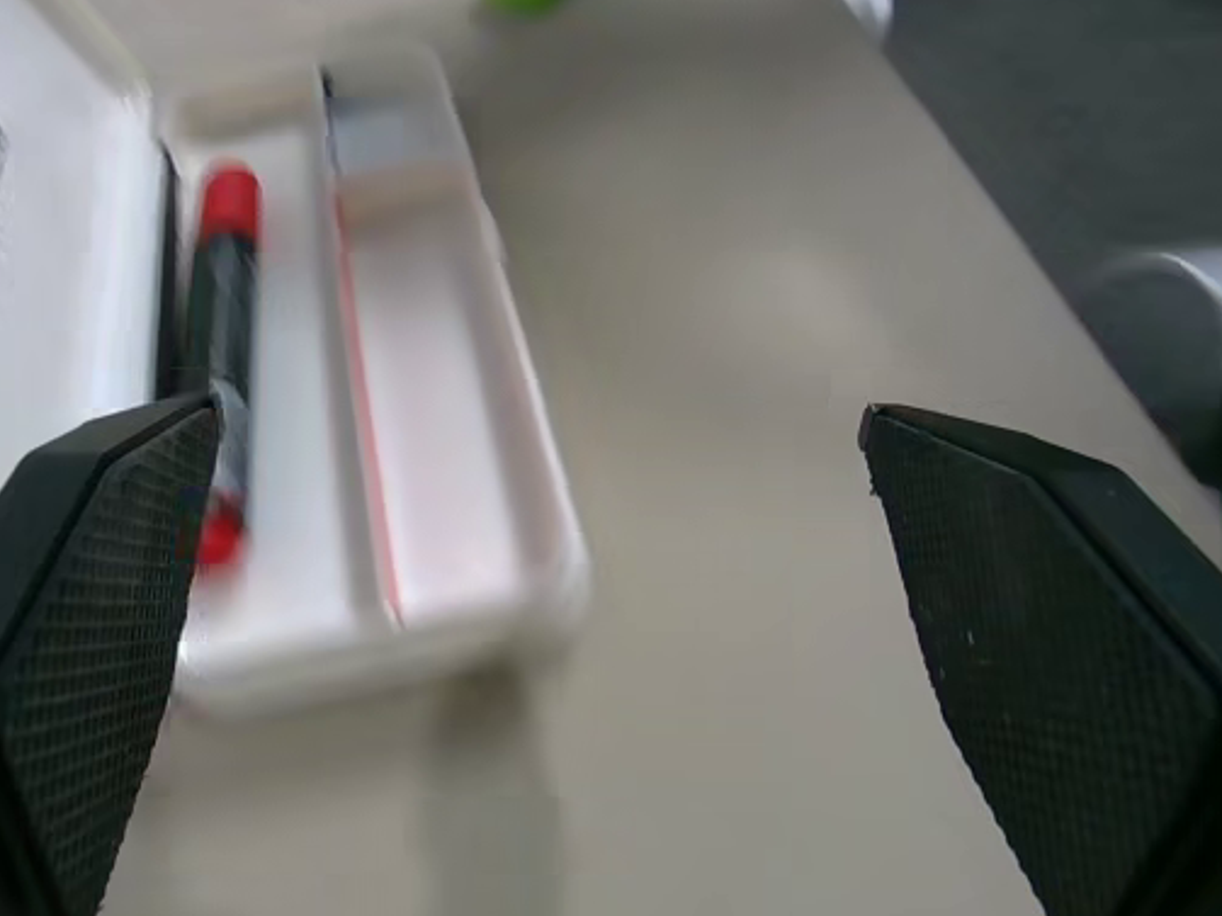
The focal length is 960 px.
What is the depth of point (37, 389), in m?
0.196
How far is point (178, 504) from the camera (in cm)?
9.1
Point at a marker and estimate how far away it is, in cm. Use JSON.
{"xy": [224, 290], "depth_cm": 23.2}
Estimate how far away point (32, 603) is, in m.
0.062
